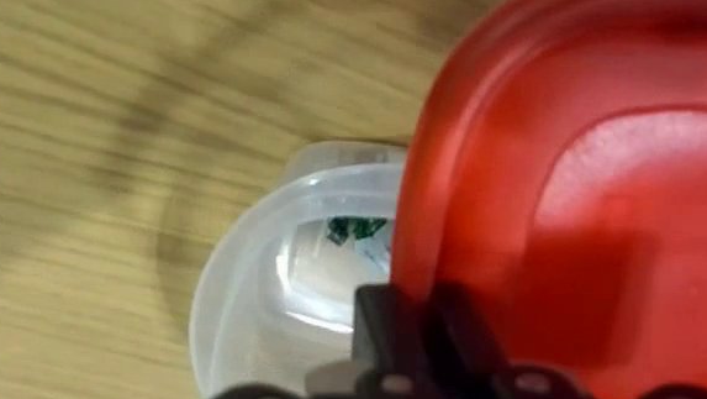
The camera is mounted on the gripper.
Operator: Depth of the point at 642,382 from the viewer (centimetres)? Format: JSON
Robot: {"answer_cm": 19.6}
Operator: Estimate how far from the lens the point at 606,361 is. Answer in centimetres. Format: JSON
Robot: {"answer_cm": 19.3}
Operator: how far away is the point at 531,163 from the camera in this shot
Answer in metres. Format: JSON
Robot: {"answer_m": 0.171}
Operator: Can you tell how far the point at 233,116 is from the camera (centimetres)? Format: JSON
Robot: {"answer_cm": 31.6}
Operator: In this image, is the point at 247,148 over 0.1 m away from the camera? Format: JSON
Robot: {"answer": true}
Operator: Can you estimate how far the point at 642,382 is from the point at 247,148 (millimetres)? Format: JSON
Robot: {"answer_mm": 170}
